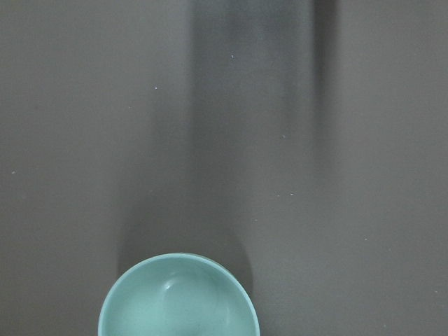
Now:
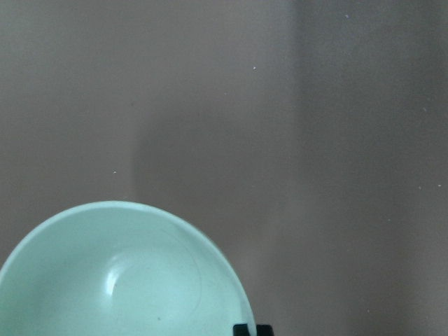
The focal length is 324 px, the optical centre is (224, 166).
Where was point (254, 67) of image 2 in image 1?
[156, 87]
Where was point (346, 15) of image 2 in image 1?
[232, 55]
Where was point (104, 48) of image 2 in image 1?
[8, 48]
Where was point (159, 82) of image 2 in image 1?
[65, 89]
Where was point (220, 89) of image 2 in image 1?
[124, 103]
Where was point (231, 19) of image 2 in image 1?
[137, 42]
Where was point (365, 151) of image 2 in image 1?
[240, 165]
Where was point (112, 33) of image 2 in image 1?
[17, 35]
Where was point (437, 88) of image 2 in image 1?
[293, 121]
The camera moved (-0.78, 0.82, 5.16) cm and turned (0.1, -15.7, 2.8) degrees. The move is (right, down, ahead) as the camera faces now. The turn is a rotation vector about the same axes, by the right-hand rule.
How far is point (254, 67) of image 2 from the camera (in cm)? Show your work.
In image 1: (156, 87)
Lens distortion: small
With the camera's turn undone = (156, 87) rotated by (-0.1, 15.7, -2.8) degrees = (242, 90)
Parallax in y = 90 - 67 = 23 px
Pixels from centre = 90 - 166 = -76 px
Depth = (focal length · move down - pixels from centre · move ahead) / parallax = (324 · 0.82 - (-76) · 5.16) / 23 = (265.68 - (-392.16)) / 23 = 657.84 / 23 = 28.6 cm
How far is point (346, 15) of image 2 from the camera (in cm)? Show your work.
In image 1: (232, 55)
Lens distortion: small
With the camera's turn undone = (232, 55) rotated by (-0.1, 15.7, -2.8) degrees = (318, 48)
Parallax in y = 48 - 15 = 33 px
Pixels from centre = 48 - 166 = -118 px
Depth = (focal length · move down - pixels from centre · move ahead) / parallax = (324 · 0.82 - (-118) · 5.16) / 33 = (265.68 - (-608.88)) / 33 = 874.56 / 33 = 26.5 cm
